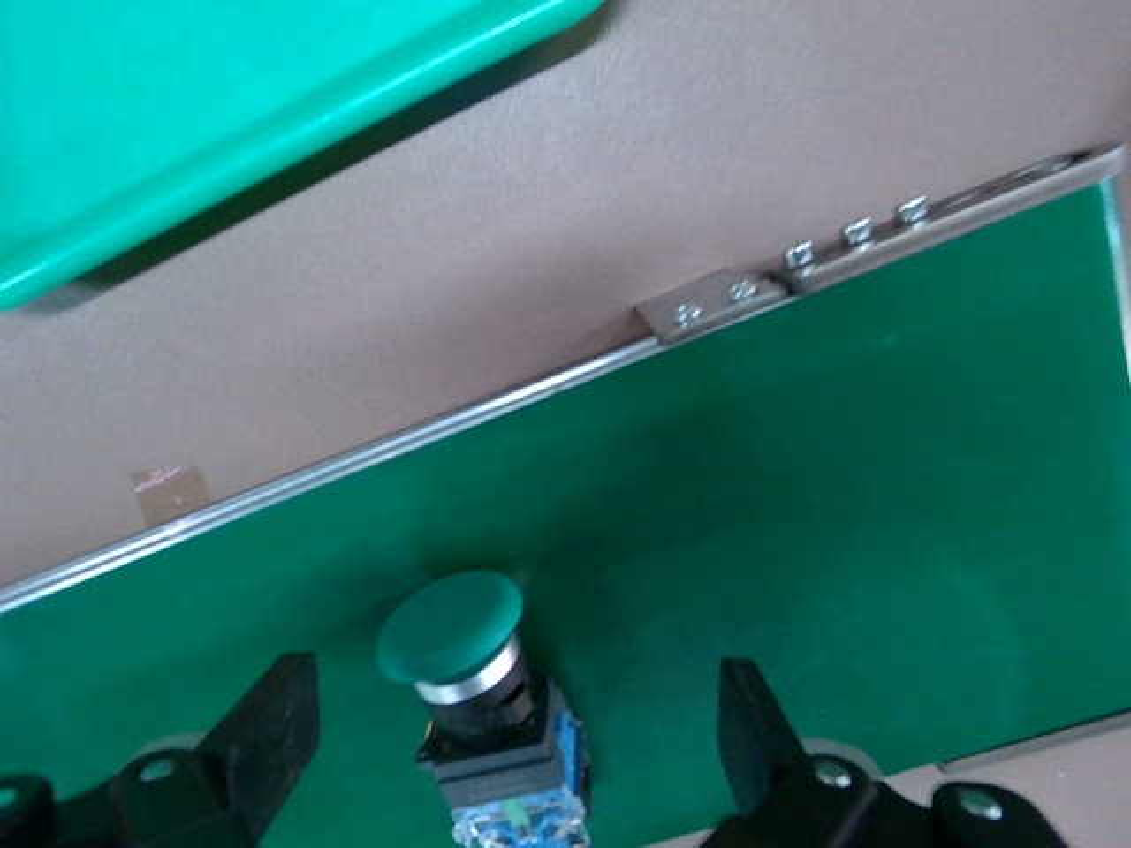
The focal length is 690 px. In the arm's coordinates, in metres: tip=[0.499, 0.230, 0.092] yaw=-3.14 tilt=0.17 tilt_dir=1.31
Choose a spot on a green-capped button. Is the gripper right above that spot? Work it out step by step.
Green-capped button: pixel (453, 626)
Going straight down, the gripper lands at: (534, 611)
Offset right in the image ≈ -0.020 m
Offset up in the image ≈ 0.002 m
Image right, in the arm's axes = (cos(yaw), sin(yaw)) = (cos(-3.14), sin(-3.14)) = (-1.000, -0.002)
Image up, in the arm's axes = (-sin(yaw), cos(yaw)) = (0.002, -1.000)
Move = offset right × image right + offset up × image up = -0.020 × (-1.000, -0.002) + 0.002 × (0.002, -1.000) = (0.020, -0.002) m
Goal = tip + move = (0.499, 0.230) + (0.020, -0.002) = (0.519, 0.228) m
Distance to move = √(0.020² + (-0.002)²) = 0.02010 m
Lined up (within 0.02 m)? 0.02010 ≥ 0.02, so no
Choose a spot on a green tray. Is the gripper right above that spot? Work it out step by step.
Green tray: pixel (147, 110)
Going straight down, the gripper lands at: (534, 611)
Offset right in the image ≈ -0.127 m
Offset up in the image ≈ 0.142 m
Image right, in the arm's axes = (cos(yaw), sin(yaw)) = (cos(-3.14), sin(-3.14)) = (-1.000, -0.002)
Image up, in the arm's axes = (-sin(yaw), cos(yaw)) = (0.002, -1.000)
Move = offset right × image right + offset up × image up = -0.127 × (-1.000, -0.002) + 0.142 × (0.002, -1.000) = (0.127, -0.142) m
Goal = tip + move = (0.499, 0.230) + (0.127, -0.142) = (0.626, 0.088) m
Distance to move = √(0.127² + (-0.142)²) = 0.191 m
Lined up (within 0.02 m)? 0.191 ≥ 0.02, so no
